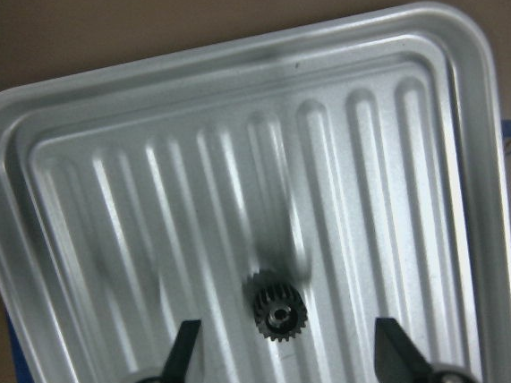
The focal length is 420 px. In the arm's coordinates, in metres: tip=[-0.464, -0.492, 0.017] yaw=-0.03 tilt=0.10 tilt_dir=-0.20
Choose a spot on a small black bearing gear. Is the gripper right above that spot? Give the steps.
Small black bearing gear: at (279, 309)
Spot straight below the gripper: (282, 325)
Error right in the image ≈ -0.001 m
Error up in the image ≈ 0.006 m
Image right, in the arm's axes = (cos(yaw), sin(yaw)) = (cos(-0.03), sin(-0.03)) = (1.000, -0.030)
Image up, in the arm's axes = (-sin(yaw), cos(yaw)) = (0.030, 1.000)
Move = error right * image right + error up * image up = -0.001 * (1.000, -0.030) + 0.006 * (0.030, 1.000) = (-0.001, 0.006) m
Goal = tip + move = (-0.464, -0.492) + (-0.001, 0.006) = (-0.465, -0.486) m
Length of the move = sqrt((-0.001)^2 + 0.006^2) = 0.006 m
Lined up (within 0.02 m)? 0.006 < 0.02, so yes
